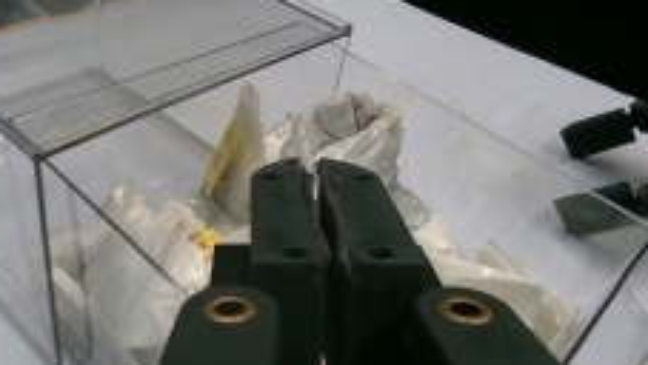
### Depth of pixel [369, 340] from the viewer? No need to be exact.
80 mm

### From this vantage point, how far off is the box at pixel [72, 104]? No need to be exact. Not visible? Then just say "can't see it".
193 mm

